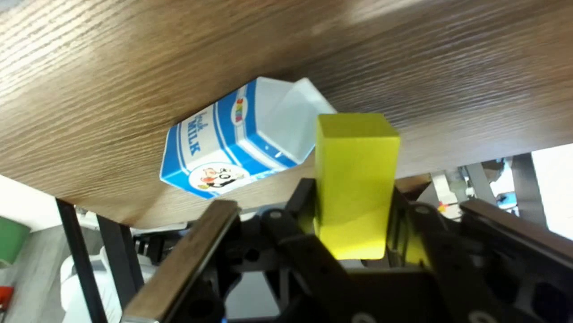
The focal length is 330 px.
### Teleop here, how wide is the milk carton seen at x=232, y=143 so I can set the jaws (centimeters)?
5.2 centimeters

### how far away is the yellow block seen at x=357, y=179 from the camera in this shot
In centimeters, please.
13.5 centimeters

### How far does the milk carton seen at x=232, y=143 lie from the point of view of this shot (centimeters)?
16.7 centimeters

